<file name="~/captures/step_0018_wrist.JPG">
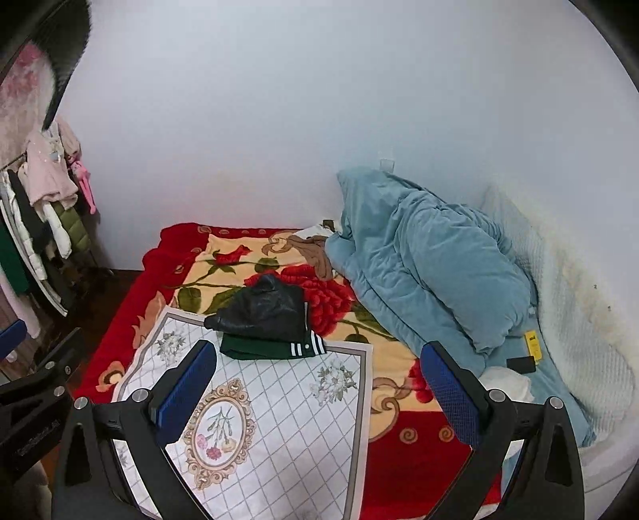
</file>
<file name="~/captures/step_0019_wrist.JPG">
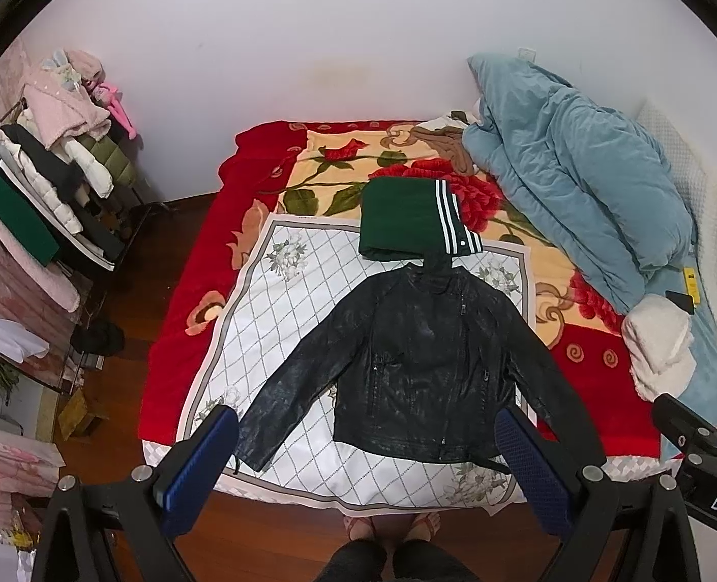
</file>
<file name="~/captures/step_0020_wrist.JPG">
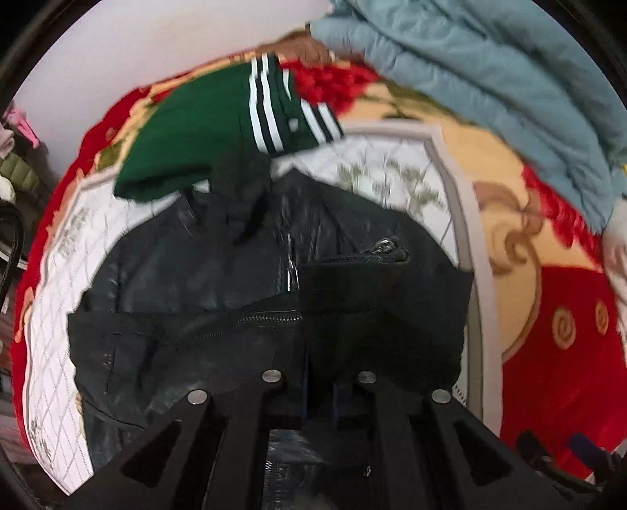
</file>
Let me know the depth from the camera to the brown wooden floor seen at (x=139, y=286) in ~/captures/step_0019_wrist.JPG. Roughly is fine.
About 1519mm

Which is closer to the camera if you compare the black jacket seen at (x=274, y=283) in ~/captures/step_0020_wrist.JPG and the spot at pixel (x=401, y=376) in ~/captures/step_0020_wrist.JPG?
The spot at pixel (x=401, y=376) in ~/captures/step_0020_wrist.JPG

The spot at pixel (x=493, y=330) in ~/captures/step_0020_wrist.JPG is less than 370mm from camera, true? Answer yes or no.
Yes

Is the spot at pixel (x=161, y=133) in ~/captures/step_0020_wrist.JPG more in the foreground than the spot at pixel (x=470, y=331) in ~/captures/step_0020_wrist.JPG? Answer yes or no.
No

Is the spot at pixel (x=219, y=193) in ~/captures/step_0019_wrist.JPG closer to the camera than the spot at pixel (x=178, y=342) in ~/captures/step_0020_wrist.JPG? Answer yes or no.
No

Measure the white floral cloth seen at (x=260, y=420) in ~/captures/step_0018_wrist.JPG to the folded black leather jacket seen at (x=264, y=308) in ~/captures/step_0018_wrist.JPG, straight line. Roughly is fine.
About 371mm

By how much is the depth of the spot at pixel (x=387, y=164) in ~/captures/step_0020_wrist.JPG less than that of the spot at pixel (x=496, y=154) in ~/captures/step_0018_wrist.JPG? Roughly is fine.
747mm

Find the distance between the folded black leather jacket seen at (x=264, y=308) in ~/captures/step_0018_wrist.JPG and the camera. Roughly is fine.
About 814mm

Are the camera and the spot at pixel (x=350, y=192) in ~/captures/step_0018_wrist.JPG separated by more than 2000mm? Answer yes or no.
No

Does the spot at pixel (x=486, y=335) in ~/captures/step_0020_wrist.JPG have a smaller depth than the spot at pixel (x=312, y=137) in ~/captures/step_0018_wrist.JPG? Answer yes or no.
Yes

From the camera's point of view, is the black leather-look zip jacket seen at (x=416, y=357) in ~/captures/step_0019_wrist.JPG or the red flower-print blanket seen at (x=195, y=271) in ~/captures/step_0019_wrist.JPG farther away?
The red flower-print blanket

